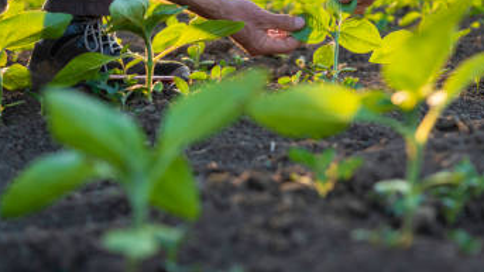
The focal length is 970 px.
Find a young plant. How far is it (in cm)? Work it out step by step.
Location: (130, 164)
Edge pixels: (6, 217), (265, 79)
Apparent size = sqrt((265 - 6)**2 + (217 - 79)**2) = 293 px
Actual size ~ 21.6 cm
Distance = focal length * actual size / apparent size = 970 * 21.6 / 293 = 71.5 cm
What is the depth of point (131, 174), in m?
0.721
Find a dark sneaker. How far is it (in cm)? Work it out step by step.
Location: (83, 44)
Edge pixels: (33, 50), (188, 69)
Apparent size = sqrt((188 - 33)**2 + (69 - 50)**2) = 156 px
Actual size ~ 23.8 cm
Distance = focal length * actual size / apparent size = 970 * 23.8 / 156 = 148.0 cm
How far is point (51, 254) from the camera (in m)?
0.797
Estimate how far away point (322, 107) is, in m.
0.747
